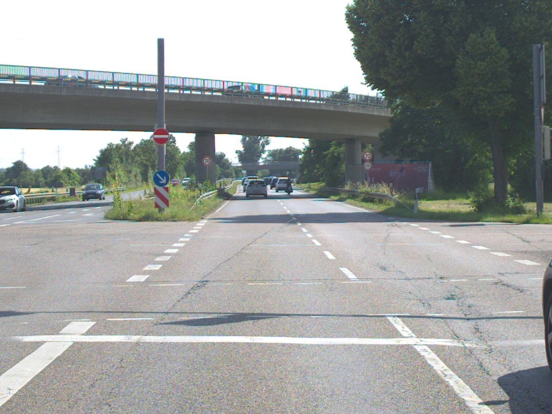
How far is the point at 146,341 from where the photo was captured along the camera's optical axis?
43.8 feet

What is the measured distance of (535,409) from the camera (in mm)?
9791

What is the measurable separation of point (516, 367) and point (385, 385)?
1.73 meters

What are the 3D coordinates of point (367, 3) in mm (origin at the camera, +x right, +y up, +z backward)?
(3918, 8644, -62509)

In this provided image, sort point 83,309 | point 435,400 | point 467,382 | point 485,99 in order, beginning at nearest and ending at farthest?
point 435,400 < point 467,382 < point 83,309 < point 485,99

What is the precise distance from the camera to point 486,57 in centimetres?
5896

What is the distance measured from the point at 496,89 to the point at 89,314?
147 ft

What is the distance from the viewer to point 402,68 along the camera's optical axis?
202 feet

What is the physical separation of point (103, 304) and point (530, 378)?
23.0ft

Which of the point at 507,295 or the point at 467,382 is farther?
the point at 507,295

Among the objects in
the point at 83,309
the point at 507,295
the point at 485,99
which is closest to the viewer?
the point at 83,309

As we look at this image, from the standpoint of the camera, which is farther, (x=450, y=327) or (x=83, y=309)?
(x=83, y=309)

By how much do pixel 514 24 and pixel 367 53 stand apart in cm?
746

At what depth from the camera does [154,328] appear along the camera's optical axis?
14.6 meters

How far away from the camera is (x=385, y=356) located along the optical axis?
12.6m

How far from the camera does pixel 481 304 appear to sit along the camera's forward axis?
1787cm

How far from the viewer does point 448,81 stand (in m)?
63.9

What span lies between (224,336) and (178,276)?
8.40 metres

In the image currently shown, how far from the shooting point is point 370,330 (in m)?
14.7

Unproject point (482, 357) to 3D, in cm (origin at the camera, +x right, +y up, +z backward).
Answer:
(178, -129, -1265)

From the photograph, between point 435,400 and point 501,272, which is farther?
point 501,272

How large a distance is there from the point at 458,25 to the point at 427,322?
46.4 m

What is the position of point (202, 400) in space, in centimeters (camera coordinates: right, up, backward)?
(-50, -130, -985)
